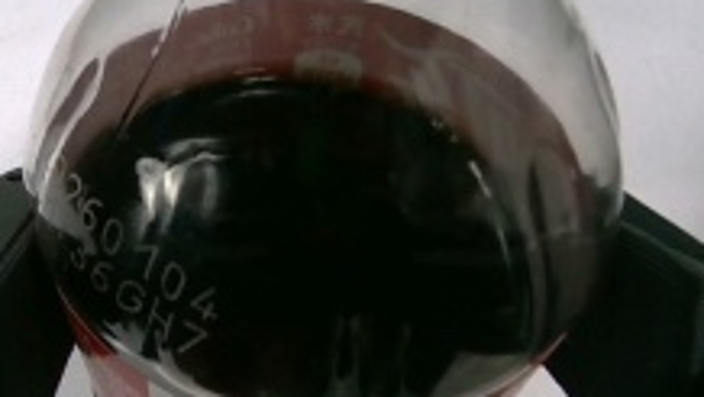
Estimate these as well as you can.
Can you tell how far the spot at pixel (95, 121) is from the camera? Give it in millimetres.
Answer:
~71 mm
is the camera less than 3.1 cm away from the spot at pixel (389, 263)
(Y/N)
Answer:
N
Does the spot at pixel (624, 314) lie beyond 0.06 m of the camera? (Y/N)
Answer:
Y
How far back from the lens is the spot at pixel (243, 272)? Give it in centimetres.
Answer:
~6.6 cm
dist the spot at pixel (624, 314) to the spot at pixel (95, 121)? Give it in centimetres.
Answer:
~6.7 cm
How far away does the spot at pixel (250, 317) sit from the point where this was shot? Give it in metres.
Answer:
~0.067 m
